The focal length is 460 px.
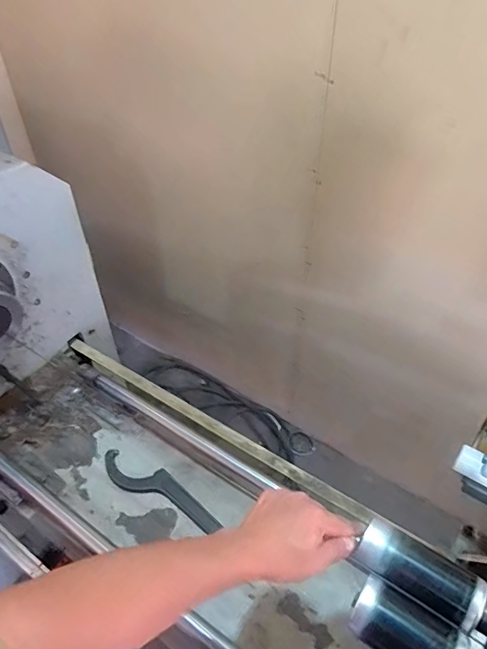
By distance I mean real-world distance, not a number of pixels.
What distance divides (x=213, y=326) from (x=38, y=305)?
815 millimetres

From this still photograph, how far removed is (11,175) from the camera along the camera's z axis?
0.785m

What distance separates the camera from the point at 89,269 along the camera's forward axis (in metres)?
1.001

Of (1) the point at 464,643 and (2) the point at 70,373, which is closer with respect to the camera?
(1) the point at 464,643

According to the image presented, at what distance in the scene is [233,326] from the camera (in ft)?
5.353

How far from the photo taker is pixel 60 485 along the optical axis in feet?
2.681

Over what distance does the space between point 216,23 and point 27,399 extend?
1.097m

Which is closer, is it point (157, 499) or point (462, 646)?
point (462, 646)

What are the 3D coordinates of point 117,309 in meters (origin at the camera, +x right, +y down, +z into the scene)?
(-0.484, -0.057, 1.759)

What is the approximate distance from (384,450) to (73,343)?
1.061 m

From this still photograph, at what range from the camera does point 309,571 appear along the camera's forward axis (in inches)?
17.77

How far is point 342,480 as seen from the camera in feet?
5.211

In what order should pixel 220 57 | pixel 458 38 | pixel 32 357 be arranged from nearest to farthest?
pixel 458 38
pixel 32 357
pixel 220 57

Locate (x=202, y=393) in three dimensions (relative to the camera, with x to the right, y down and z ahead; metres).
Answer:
(-0.158, 0.270, 1.779)

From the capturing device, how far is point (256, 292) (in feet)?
4.967

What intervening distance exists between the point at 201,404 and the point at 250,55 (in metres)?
1.187

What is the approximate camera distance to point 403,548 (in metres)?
0.478

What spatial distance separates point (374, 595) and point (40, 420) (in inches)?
27.73

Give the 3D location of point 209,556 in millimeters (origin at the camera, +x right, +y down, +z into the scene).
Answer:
(-30, 208, 411)

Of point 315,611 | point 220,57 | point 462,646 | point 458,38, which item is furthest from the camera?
point 220,57

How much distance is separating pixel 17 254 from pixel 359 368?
3.456 ft

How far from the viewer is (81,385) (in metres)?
0.960
